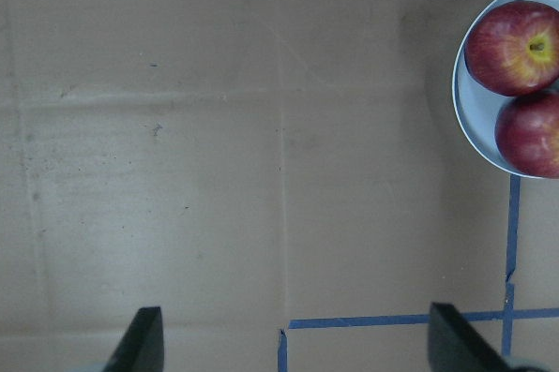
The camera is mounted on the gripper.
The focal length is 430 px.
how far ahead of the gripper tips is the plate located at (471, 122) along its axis 10.2 inches
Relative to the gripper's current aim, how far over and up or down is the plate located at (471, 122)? Right by 7.4 inches / up by 2.7 inches
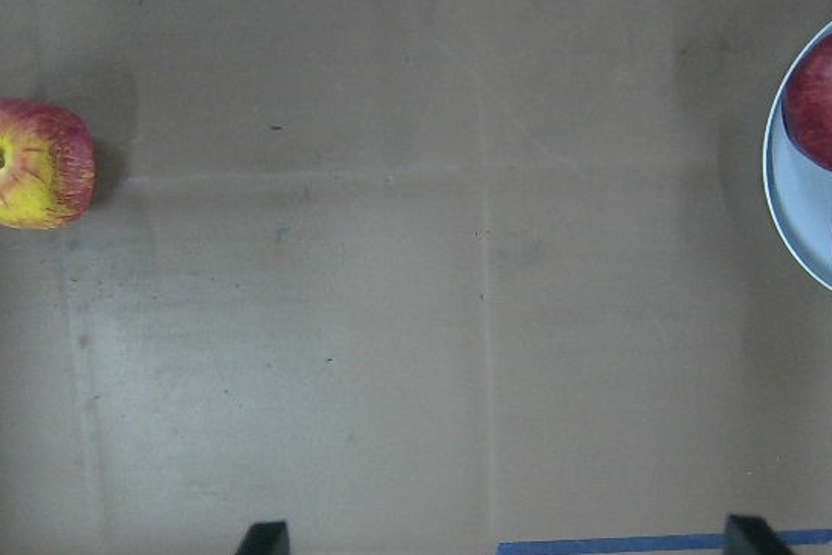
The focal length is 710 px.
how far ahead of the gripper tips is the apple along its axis 7.9 inches
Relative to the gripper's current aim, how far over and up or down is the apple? Left by 8.9 inches / up by 3.9 inches
